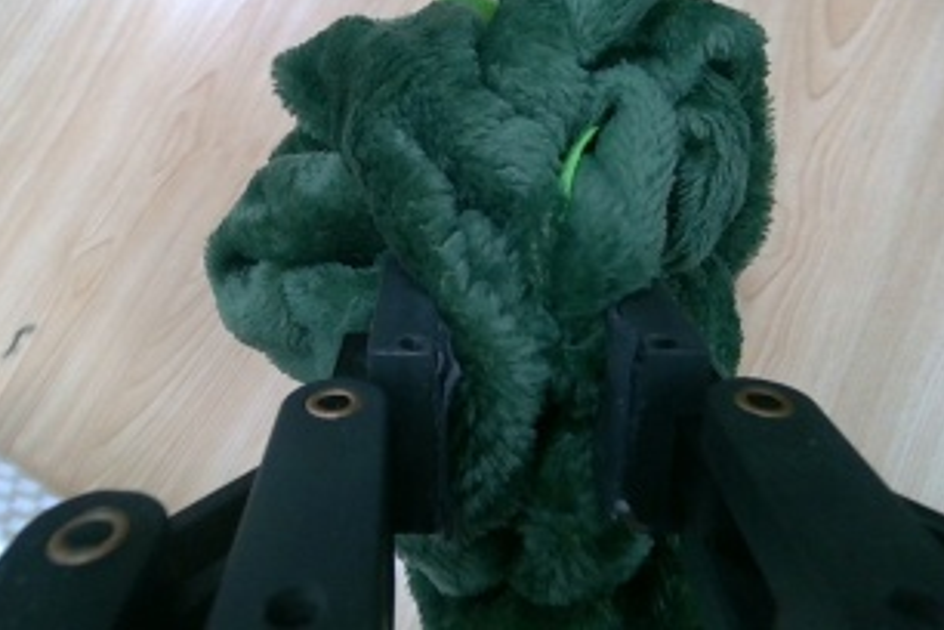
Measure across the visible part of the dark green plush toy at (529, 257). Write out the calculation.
Real size: about 11.0 cm
Endpoints: (208, 257), (748, 257)
Size in the image = 748 - 208 = 540 px
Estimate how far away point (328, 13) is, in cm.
34.3
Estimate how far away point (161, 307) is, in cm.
31.3
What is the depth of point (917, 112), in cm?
28.1
